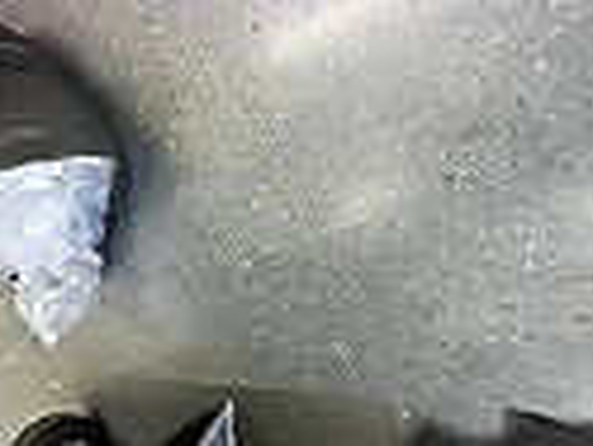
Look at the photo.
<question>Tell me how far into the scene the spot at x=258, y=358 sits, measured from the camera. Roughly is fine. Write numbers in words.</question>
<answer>forty-three centimetres</answer>
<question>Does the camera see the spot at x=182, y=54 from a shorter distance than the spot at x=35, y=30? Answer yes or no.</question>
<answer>yes</answer>
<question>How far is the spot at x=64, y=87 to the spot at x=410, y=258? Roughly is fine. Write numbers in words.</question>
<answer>thirty-eight centimetres</answer>
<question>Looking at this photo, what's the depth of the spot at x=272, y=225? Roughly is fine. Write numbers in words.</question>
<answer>thirty-eight centimetres</answer>
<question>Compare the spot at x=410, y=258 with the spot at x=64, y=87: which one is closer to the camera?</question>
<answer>the spot at x=410, y=258</answer>
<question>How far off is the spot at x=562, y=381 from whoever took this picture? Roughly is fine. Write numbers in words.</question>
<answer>twenty-seven centimetres</answer>
